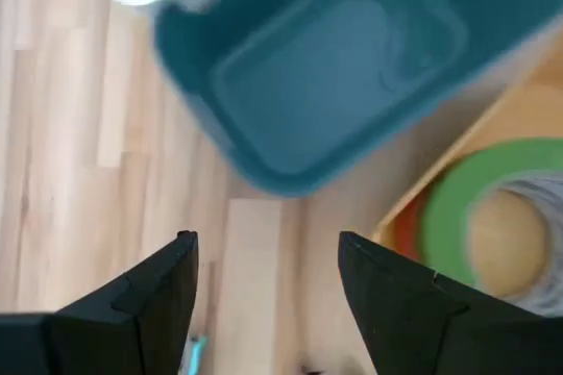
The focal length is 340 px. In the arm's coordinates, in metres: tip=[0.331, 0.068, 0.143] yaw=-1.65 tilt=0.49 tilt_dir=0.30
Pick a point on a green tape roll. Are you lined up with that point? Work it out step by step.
Green tape roll: pixel (512, 159)
Spot straight below the gripper: (293, 236)
Offset right in the image ≈ 0.124 m
Offset up in the image ≈ 0.044 m
Image right, in the arm's axes = (cos(yaw), sin(yaw)) = (cos(-1.65), sin(-1.65)) = (-0.079, -0.997)
Image up, in the arm's axes = (-sin(yaw), cos(yaw)) = (0.997, -0.079)
Move = offset right × image right + offset up × image up = 0.124 × (-0.079, -0.997) + 0.044 × (0.997, -0.079) = (0.034, -0.127) m
Target = tip + move = (0.331, 0.068) + (0.034, -0.127) = (0.365, -0.059) m
Length of the move = √(0.034² + (-0.127)²) = 0.131 m
Lined up (within 0.02 m)? 0.131 ≥ 0.02, so no
